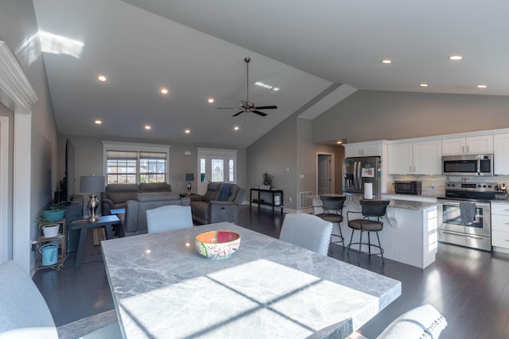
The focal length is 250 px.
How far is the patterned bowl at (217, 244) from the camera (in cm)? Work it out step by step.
Opposite edges: (195, 244), (240, 244)
True size ≈ 26.6 cm
Apparent size = 240 − 195 = 45 px
Distance = focal length × true size / apparent size = 250 × 26.6 / 45 = 147.8 cm
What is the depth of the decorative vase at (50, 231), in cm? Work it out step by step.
Opposite edges: (41, 229), (59, 229)
True size ≈ 23.2 cm
Apparent size = 59 − 41 = 18 px
Distance = focal length × true size / apparent size = 250 × 23.2 / 18 = 322.2 cm
